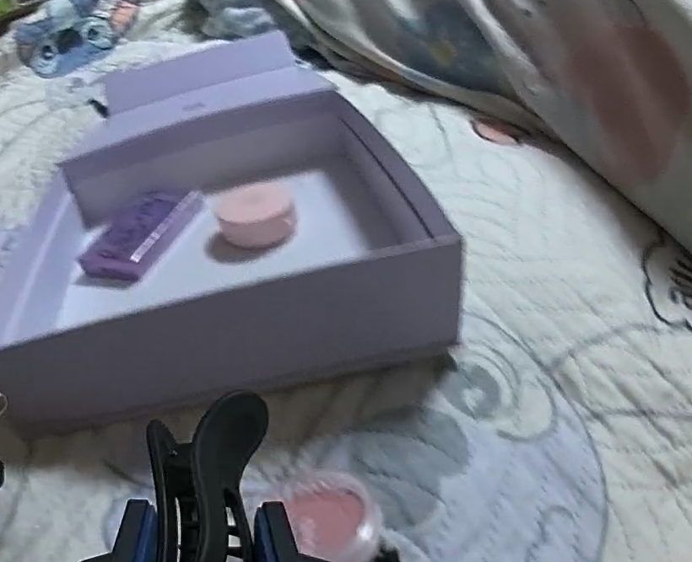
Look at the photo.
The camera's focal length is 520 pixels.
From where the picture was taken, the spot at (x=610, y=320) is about 0.265 m away.
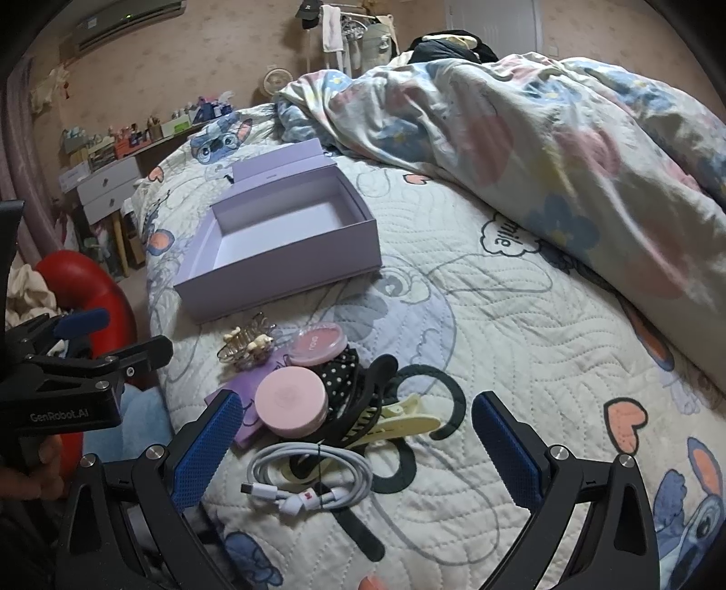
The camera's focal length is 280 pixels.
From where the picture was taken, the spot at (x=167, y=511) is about 0.040 m away.
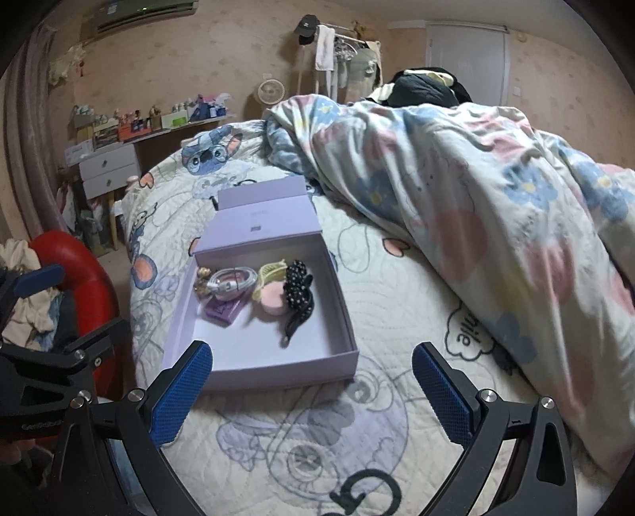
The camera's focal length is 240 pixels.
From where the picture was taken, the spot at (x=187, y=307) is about 0.319 m away.
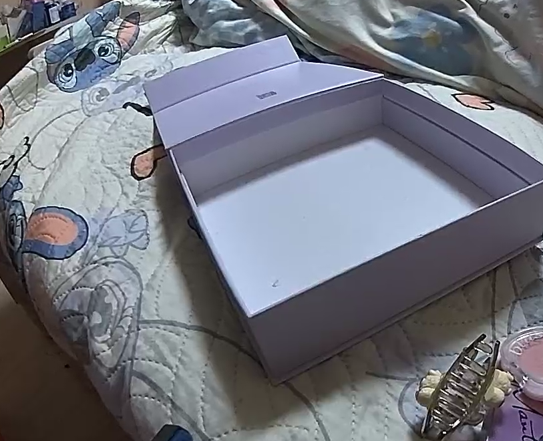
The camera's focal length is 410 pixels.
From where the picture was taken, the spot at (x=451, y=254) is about 0.219 m away.
